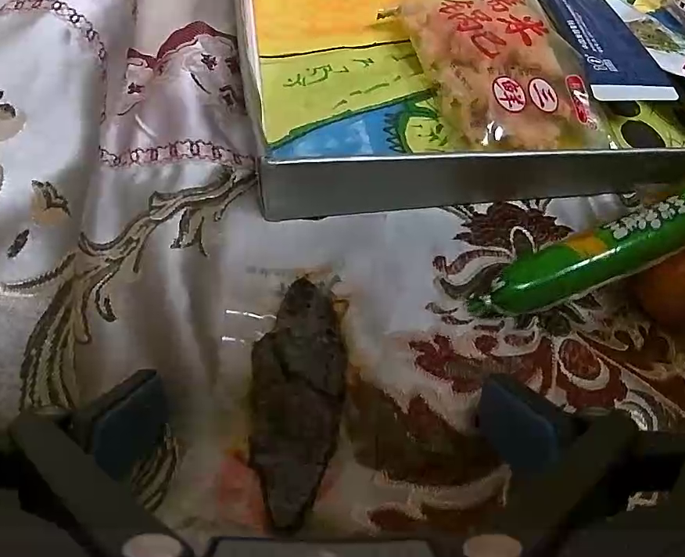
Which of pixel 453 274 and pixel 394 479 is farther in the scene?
pixel 453 274

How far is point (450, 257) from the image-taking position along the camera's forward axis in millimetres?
200

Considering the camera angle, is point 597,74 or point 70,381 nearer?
point 70,381

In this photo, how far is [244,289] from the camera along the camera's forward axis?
0.183m

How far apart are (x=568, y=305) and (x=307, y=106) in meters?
0.133

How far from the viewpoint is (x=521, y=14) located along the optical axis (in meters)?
0.237

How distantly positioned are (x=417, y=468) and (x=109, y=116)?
0.175 metres

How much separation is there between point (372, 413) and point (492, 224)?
0.302ft

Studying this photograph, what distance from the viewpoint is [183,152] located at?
0.214 meters

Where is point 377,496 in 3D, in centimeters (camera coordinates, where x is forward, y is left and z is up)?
(14.4, -0.9, -5.7)

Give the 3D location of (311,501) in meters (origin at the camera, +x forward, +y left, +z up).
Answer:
(0.140, 0.007, -0.057)

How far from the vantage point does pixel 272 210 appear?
0.202m

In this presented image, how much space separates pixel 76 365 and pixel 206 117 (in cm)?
11.7

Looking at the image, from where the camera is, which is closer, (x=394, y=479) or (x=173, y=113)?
(x=394, y=479)

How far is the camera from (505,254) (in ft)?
0.668

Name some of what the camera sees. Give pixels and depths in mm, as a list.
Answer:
- green sausage stick (623, 240): 181 mm
- blue sachet (586, 26): 252 mm
- metal tray (475, 185): 208 mm
- rice-cracker pack (490, 64): 218 mm

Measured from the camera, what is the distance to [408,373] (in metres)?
0.168

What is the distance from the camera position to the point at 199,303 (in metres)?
0.177
